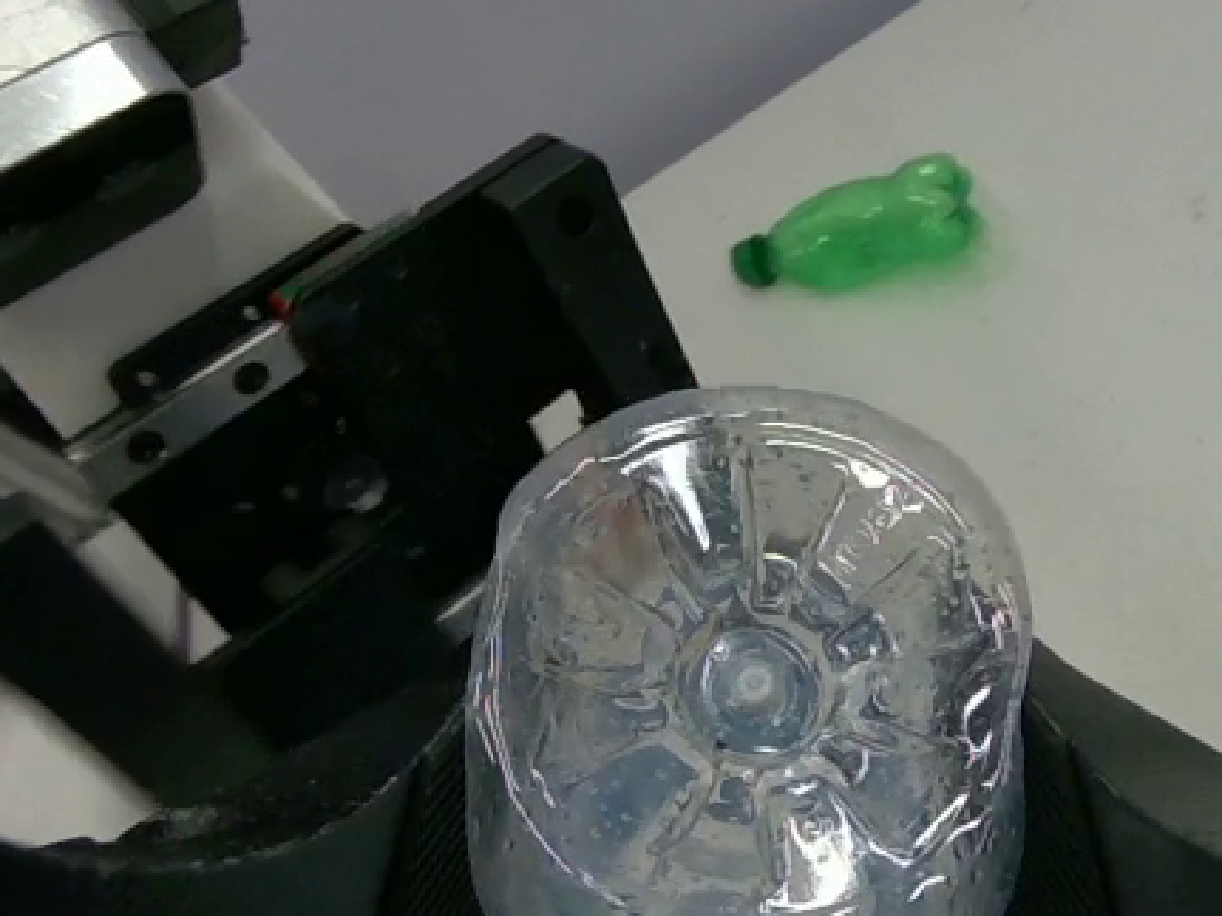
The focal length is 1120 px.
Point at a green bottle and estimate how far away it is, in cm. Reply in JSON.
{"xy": [860, 231], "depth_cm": 66.3}
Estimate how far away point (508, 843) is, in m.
0.095
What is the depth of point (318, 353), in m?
0.191
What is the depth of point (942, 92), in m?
0.762
